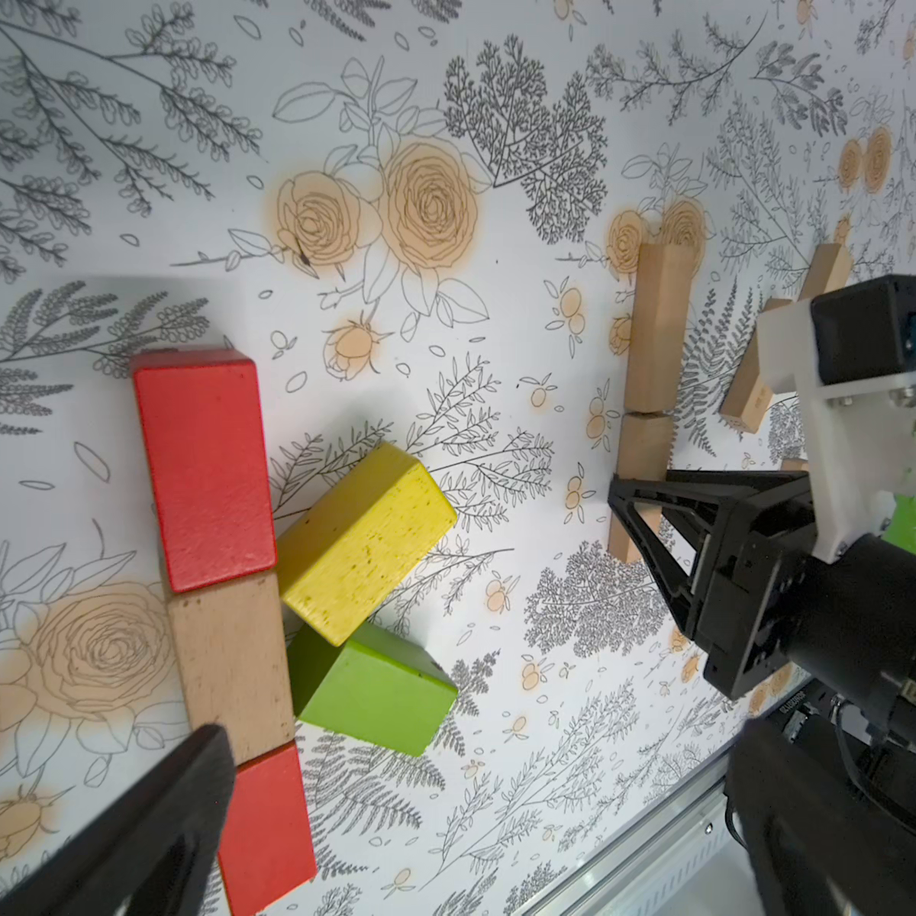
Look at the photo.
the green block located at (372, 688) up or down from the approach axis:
down
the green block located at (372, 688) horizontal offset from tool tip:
left by 36 mm
